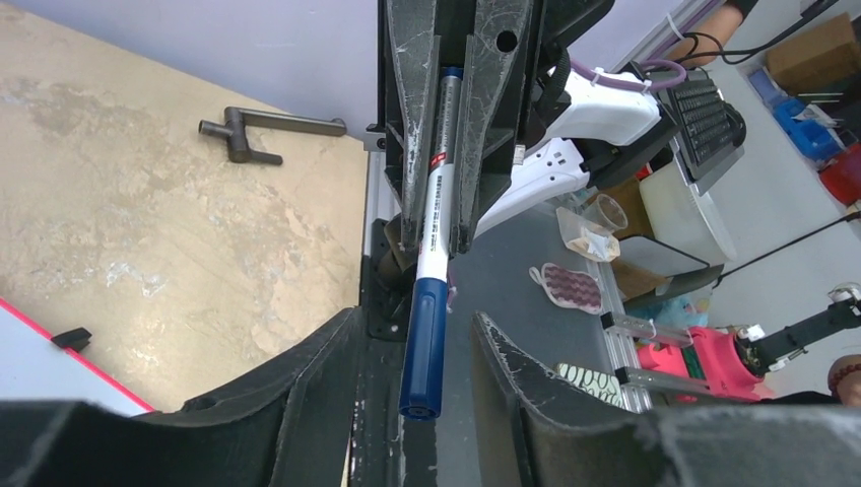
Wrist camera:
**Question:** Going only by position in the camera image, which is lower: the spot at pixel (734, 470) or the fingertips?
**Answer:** The spot at pixel (734, 470) is lower in the camera image.

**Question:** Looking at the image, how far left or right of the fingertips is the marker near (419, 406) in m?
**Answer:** Around 0.003 m to the right.

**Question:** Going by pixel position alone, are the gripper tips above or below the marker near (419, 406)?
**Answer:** The gripper tips appear above the marker near (419, 406) in the image.

